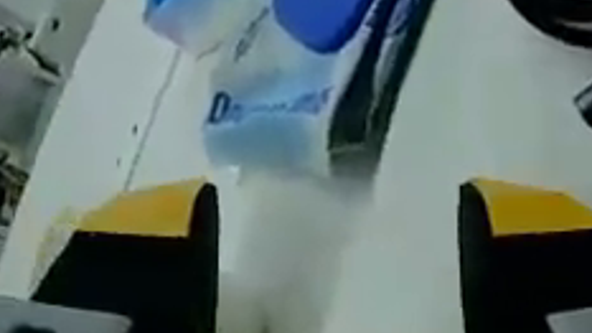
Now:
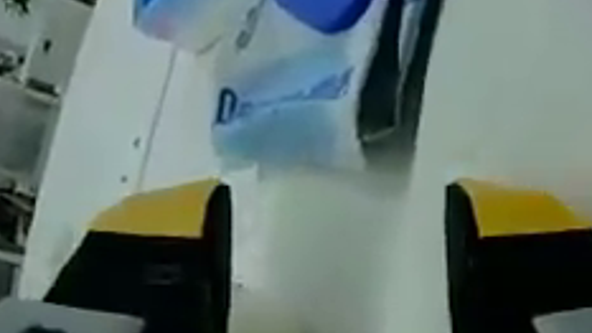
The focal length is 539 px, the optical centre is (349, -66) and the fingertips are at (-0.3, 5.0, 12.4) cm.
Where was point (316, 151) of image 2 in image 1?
[292, 158]
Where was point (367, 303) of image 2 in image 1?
[323, 296]
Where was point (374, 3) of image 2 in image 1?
[360, 31]
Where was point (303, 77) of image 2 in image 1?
[290, 90]
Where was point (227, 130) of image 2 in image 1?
[217, 130]
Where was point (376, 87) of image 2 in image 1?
[349, 107]
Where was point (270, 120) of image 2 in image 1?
[256, 125]
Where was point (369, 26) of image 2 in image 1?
[353, 52]
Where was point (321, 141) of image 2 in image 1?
[297, 149]
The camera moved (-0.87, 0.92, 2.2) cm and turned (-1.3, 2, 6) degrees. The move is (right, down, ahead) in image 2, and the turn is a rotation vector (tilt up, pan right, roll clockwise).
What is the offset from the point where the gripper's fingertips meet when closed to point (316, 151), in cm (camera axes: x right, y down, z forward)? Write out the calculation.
Same point in image 1: (292, 158)
Lens distortion: significant, but it mostly cancels in the depth
Corrected for the turn = (292, 158) rotated by (1.3, -2, -6) degrees = (297, 150)
Shift in x = 297 − 316 = -19 px
Pixels from centre = 297 − 349 = -52 px
Depth = (focal length × move right − pixels from centre × move ahead) ÷ shift = (539 × (-0.87) − (-52) × 2.2) ÷ (-19) = (-468.93 − (-114.4)) ÷ (-19) = -354.53 ÷ (-19) = 18.7 cm
Right of the camera ≈ -1.2 cm
Down from the camera ≈ 8.0 cm
Offset = (right, down, depth) − fingertips = (-1.2, 8.0, 18.7) − (-0.3, 5.0, 12.4) = (-0.9, 3.0, 6.3) cm
Between the fingers? no
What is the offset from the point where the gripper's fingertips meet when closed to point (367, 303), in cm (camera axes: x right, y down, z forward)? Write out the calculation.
Same point in image 1: (323, 296)
Lens distortion: too large to triangulate
Depth ≈ 14.6 cm
Right of the camera ≈ 0.6 cm
Down from the camera ≈ 12.1 cm
Offset = (right, down, depth) − fingertips = (0.6, 12.1, 14.6) − (-0.3, 5.0, 12.4) = (0.9, 7.1, 2.2) cm
Between the fingers? no
